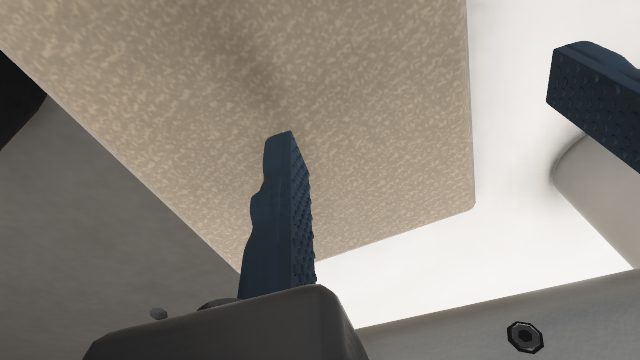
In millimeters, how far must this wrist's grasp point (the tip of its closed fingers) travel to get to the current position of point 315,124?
34

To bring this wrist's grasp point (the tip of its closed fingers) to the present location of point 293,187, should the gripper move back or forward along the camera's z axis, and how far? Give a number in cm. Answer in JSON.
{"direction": "back", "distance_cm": 3.0}

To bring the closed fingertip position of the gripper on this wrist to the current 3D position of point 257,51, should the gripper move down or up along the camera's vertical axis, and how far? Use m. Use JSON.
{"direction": "up", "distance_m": 0.041}

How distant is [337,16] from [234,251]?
0.524ft

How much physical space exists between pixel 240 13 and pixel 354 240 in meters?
0.162

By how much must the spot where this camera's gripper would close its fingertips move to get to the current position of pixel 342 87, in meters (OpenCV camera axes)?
(0.018, -0.031, 0.018)

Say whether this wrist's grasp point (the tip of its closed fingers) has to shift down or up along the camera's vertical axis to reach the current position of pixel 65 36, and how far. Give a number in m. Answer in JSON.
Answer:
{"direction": "up", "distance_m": 0.042}

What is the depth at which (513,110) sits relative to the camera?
0.196m

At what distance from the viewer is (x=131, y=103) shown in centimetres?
14.5

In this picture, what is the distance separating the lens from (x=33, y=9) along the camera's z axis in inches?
4.61

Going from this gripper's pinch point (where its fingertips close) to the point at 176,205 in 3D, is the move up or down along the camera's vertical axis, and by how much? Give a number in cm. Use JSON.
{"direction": "down", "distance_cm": 2.7}

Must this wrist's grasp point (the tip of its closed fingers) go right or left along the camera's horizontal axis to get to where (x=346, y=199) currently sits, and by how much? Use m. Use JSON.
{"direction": "right", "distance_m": 0.024}

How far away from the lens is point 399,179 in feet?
0.659

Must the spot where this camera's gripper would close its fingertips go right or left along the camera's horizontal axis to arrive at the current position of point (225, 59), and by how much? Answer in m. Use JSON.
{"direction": "left", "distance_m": 0.032}

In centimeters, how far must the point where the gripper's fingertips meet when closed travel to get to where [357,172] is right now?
6.3

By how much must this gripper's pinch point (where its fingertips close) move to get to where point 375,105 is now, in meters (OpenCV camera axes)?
(0.035, -0.025, 0.028)

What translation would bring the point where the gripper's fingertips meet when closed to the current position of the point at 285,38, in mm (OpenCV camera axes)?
(-7, -46, 0)

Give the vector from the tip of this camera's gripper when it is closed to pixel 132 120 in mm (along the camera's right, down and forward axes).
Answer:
(-78, -15, 14)

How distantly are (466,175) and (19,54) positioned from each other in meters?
0.225

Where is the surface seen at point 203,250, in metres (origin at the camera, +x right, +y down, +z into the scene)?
(-0.550, 0.333, 1.565)
